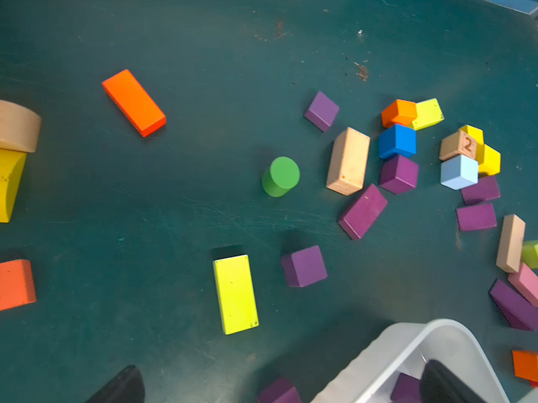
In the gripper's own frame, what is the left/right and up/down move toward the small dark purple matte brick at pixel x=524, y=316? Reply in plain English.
To center the small dark purple matte brick at pixel x=524, y=316 on the tool axis, the gripper moves 31.0 centimeters to the right and 18.4 centimeters down.

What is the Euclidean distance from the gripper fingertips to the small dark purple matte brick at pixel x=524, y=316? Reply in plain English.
The small dark purple matte brick at pixel x=524, y=316 is located 41.0 centimeters from the end effector's fingertips.

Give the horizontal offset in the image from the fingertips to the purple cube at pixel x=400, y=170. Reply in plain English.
The horizontal offset in the image from the tool tip to the purple cube at pixel x=400, y=170 is 13.3 centimeters to the right.

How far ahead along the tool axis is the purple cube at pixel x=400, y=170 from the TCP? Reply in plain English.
In the pointing direction, the distance still to close between the jaws and the purple cube at pixel x=400, y=170 is 23.2 centimeters.

